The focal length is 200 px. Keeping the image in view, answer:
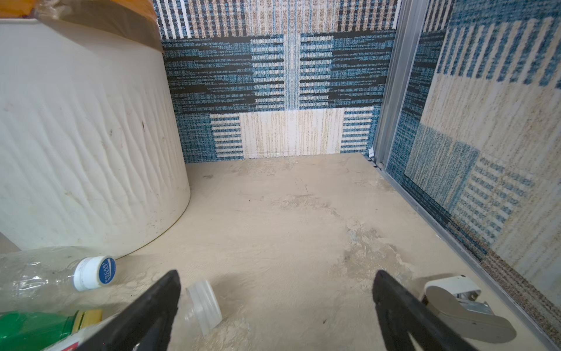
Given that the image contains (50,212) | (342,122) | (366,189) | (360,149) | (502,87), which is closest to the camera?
(50,212)

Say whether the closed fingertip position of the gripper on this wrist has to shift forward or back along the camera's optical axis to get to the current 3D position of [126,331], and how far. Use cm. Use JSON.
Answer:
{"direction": "back", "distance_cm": 3.1}

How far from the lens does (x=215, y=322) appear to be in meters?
0.190

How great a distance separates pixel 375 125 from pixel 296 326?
452mm

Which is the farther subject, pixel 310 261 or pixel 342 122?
pixel 342 122

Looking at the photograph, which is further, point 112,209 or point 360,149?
point 360,149

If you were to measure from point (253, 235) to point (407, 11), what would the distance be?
0.480 meters

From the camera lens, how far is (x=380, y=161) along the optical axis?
0.508 meters

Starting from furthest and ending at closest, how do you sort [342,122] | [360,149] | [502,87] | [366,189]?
[360,149] → [342,122] → [366,189] → [502,87]

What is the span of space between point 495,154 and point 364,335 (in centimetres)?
27.7

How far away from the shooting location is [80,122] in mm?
188

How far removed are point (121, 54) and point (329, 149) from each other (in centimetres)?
43.7

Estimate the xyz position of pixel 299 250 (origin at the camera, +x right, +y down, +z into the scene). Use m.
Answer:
(0.030, 0.097, 0.266)

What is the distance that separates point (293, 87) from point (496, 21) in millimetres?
313

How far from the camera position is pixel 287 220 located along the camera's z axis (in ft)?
1.030

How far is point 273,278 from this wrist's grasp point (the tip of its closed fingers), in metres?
0.155

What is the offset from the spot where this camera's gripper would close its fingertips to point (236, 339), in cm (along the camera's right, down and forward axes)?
(-3.8, 9.6, 9.2)

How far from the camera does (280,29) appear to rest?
1.304 ft

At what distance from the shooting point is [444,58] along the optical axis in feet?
1.079

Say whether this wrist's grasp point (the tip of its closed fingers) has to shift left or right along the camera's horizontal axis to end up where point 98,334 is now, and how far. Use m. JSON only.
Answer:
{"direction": "left", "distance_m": 0.054}

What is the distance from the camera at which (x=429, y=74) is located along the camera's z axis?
361 mm

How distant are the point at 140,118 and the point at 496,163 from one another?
0.454m

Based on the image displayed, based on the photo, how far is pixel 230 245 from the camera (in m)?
0.276

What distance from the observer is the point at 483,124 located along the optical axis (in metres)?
0.274

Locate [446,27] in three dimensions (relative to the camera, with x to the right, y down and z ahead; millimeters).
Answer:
(275, -222, 321)

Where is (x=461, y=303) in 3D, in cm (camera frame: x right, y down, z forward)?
(16.9, 11.2, 18.1)

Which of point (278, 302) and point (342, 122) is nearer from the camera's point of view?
point (278, 302)
